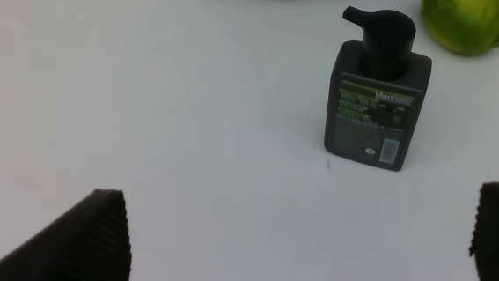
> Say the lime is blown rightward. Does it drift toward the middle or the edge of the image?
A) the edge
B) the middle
A
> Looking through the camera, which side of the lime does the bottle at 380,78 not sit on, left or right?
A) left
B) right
B
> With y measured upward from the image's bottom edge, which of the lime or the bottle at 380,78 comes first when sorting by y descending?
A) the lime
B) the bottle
A
